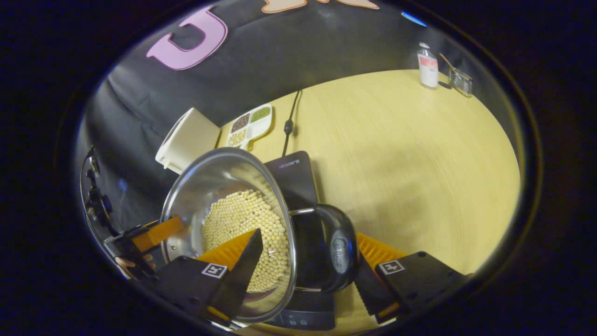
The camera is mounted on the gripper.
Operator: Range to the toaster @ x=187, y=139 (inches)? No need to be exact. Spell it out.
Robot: Thirteen inches.
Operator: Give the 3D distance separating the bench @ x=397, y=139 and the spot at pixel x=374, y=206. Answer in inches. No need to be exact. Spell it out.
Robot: Six inches.
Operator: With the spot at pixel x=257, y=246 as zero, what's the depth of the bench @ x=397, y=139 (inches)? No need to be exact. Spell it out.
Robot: Four inches.
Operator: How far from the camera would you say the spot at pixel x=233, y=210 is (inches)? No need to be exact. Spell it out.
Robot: Nine inches.
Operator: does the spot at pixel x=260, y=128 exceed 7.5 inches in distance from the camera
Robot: Yes.
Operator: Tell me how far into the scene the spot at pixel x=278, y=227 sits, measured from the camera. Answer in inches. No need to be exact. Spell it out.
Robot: Seven inches.
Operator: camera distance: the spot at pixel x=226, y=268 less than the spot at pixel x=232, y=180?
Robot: Yes.
